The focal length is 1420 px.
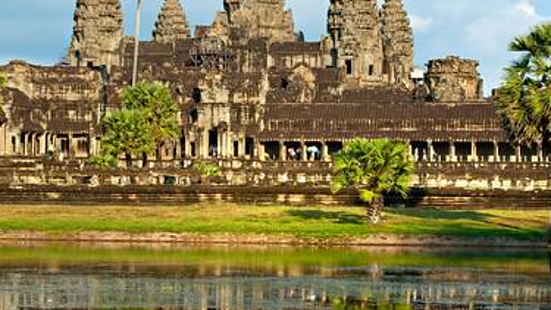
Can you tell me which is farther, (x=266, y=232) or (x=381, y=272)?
(x=266, y=232)

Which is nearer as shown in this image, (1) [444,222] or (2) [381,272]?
(2) [381,272]

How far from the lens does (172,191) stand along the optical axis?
228 feet

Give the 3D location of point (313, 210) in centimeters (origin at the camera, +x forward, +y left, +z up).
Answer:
(6511, -175, -256)

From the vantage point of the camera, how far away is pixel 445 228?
188 feet

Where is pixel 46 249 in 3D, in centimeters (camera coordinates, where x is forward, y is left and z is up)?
(5123, 828, -340)

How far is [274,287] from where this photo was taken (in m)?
35.7

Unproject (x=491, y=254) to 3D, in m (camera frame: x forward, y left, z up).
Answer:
(50.79, -7.72, -3.57)

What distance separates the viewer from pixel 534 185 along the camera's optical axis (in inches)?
2997

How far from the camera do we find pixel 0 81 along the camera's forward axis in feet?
213

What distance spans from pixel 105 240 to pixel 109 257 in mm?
10177

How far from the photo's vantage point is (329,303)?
32001mm

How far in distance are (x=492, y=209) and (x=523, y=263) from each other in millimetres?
21195

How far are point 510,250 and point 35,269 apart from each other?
20.5 metres

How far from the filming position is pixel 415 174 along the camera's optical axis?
77.8 metres

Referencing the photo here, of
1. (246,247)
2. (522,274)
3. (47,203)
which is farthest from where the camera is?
(47,203)

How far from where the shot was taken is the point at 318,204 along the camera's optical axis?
68239mm

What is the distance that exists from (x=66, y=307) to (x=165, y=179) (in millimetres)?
48894

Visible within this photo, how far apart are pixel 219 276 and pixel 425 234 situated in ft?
62.7

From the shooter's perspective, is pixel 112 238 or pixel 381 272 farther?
pixel 112 238

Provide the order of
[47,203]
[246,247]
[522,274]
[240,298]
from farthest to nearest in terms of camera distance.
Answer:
[47,203]
[246,247]
[522,274]
[240,298]

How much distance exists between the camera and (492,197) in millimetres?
67478

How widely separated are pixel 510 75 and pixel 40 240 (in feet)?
64.3
